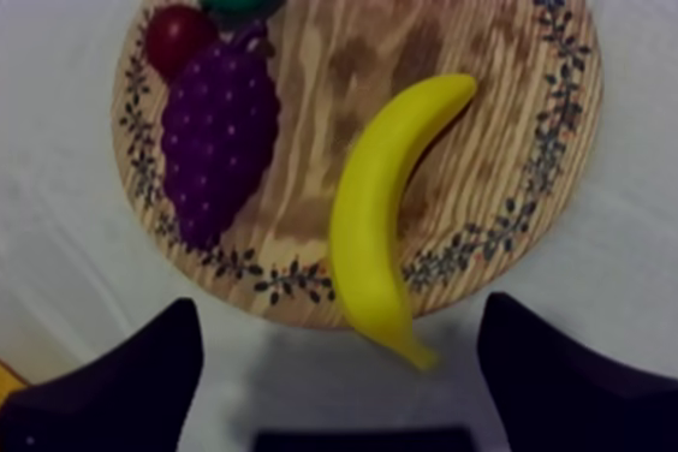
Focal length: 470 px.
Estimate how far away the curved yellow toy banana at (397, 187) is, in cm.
25.5
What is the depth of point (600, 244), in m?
0.24
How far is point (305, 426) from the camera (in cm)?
27.4
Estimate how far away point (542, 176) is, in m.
0.24
